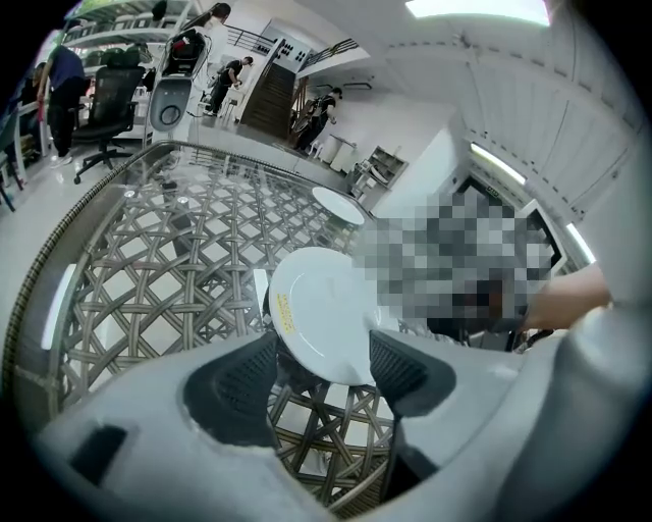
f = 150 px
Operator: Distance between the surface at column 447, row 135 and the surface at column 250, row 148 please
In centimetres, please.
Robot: 364.6
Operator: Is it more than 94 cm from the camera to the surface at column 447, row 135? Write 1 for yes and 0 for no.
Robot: 1
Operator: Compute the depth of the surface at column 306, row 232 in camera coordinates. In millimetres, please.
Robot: 257
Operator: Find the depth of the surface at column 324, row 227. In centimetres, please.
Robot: 30.3
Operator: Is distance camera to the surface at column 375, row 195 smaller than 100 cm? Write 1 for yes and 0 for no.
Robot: 0
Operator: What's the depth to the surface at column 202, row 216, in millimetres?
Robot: 159
